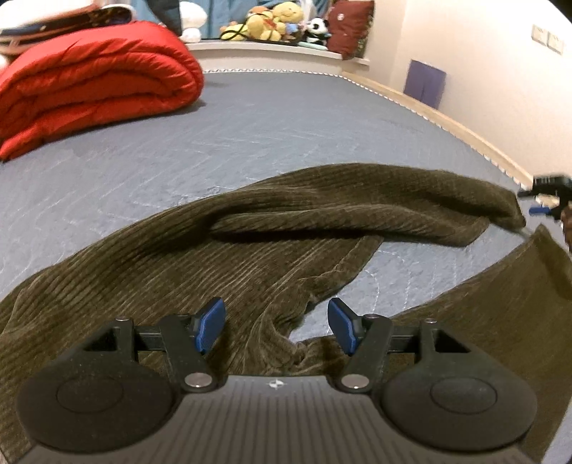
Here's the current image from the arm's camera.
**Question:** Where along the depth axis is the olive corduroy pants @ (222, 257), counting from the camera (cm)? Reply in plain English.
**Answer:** The camera is separated from the olive corduroy pants @ (222, 257) by 25.2 centimetres.

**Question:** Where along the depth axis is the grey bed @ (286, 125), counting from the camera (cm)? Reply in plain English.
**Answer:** The camera is separated from the grey bed @ (286, 125) by 55.9 centimetres.

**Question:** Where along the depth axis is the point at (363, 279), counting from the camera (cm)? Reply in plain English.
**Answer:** The camera is separated from the point at (363, 279) by 26.6 centimetres.

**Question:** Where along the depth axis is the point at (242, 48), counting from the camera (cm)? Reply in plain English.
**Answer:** The camera is separated from the point at (242, 48) by 95.8 centimetres.

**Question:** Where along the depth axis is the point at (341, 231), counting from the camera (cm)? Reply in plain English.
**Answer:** The camera is separated from the point at (341, 231) by 29.7 centimetres.

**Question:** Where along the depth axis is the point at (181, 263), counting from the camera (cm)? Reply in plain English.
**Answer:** The camera is separated from the point at (181, 263) by 23.9 centimetres.

